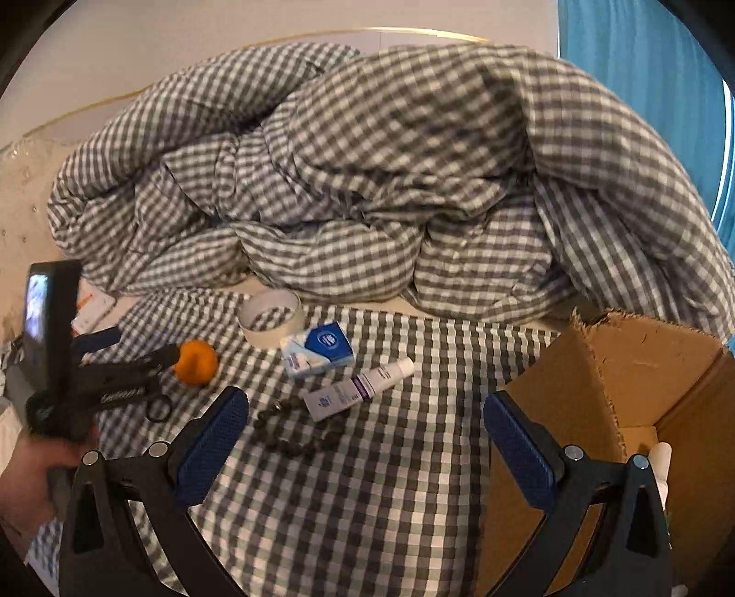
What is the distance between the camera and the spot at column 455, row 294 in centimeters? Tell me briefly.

34.2 cm from the camera.

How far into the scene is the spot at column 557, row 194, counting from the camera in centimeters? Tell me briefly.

The camera is 24.5 cm from the spot at column 557, row 194.

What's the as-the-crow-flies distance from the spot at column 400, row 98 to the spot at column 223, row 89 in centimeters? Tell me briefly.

approx 25.2 cm

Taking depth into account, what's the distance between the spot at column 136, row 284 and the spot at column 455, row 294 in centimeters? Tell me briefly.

Roughly 51.8 cm in a straight line.

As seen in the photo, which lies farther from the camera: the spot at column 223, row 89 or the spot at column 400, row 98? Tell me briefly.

The spot at column 223, row 89, it's more distant.

